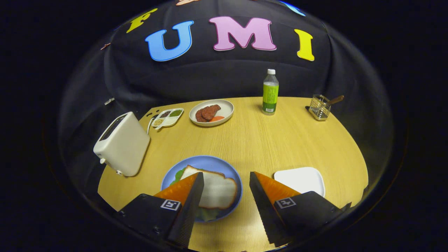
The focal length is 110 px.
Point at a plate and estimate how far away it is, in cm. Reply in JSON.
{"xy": [224, 112], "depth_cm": 51.2}
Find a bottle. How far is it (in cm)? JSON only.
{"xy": [271, 82], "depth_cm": 37.1}
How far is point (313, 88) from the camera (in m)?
0.599
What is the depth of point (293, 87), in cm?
61.3
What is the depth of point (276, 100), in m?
0.425
